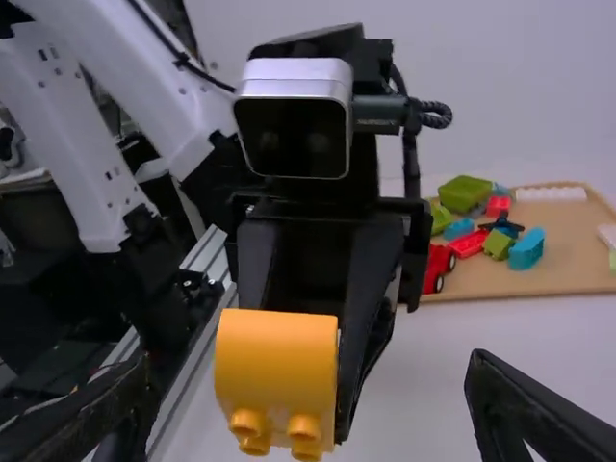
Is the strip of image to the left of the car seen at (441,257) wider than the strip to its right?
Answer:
yes
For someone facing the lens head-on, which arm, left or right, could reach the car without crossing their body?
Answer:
left
